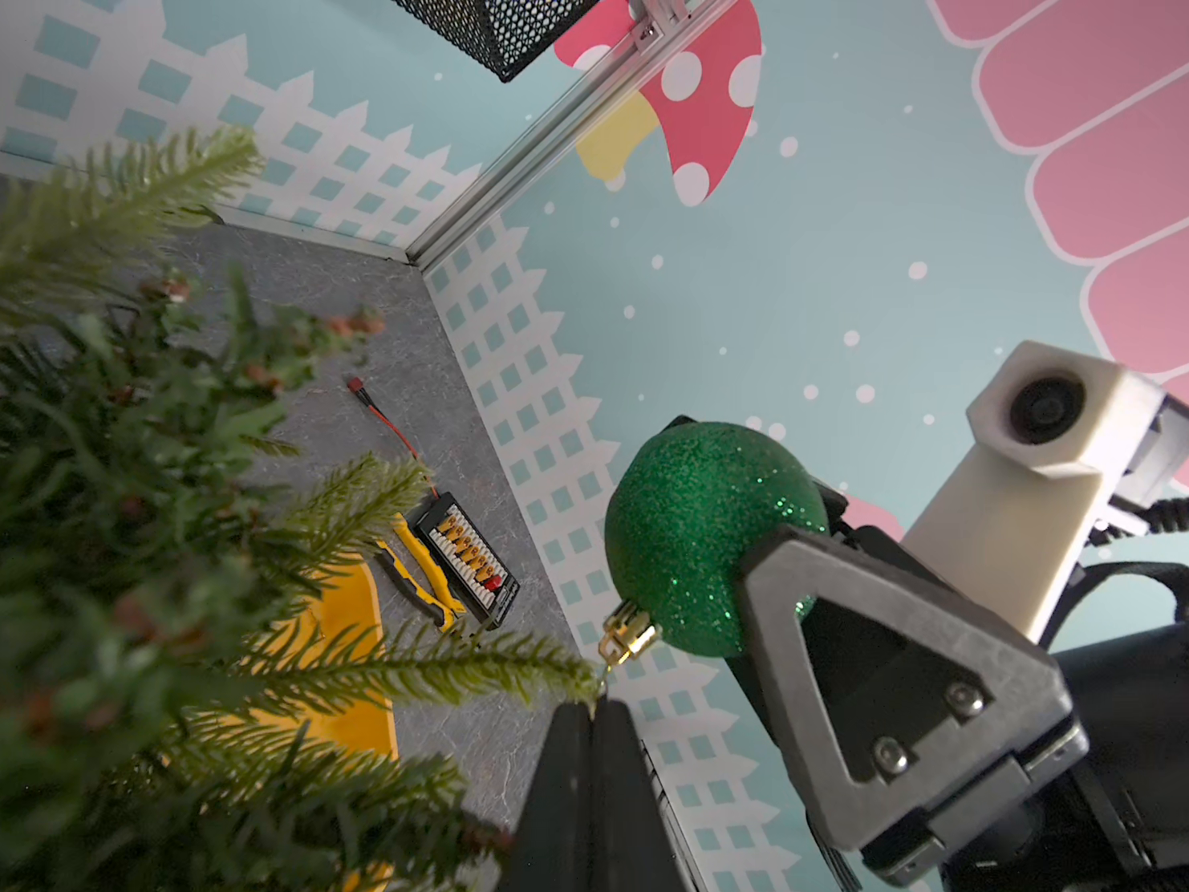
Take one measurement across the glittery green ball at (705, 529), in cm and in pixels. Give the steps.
True span ≈ 5.0 cm
Edge pixels: (649, 611), (768, 438)
Span in the image = √((768 - 649)² + (611 - 438)²) = 210 px
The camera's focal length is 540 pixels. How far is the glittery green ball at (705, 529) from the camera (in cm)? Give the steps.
Depth = focal length · true span / span in the image = 540 · 5.0 / 210 = 12.9 cm
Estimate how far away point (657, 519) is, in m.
0.128
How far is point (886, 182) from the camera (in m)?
0.523
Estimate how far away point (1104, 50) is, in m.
0.440
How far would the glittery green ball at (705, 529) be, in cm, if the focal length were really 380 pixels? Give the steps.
Depth = focal length · true span / span in the image = 380 · 5.0 / 210 = 9.0 cm
